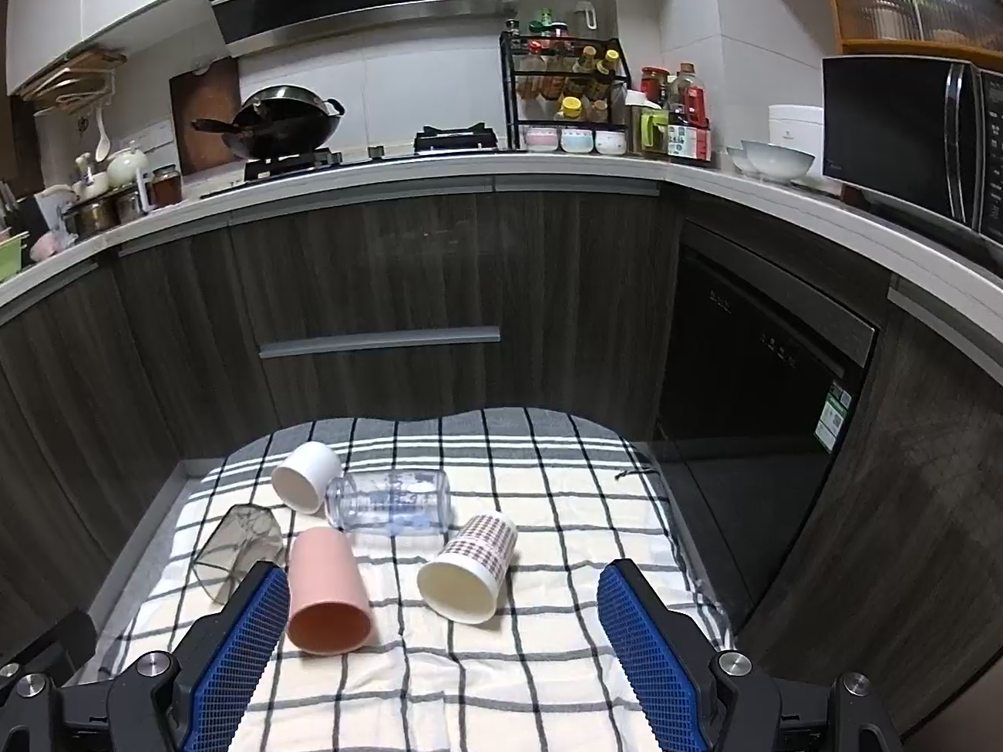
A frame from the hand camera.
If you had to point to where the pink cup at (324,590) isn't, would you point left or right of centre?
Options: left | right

right

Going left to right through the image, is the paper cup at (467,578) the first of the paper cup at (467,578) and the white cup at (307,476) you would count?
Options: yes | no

no

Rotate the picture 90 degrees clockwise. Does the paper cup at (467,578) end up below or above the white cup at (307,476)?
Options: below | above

below

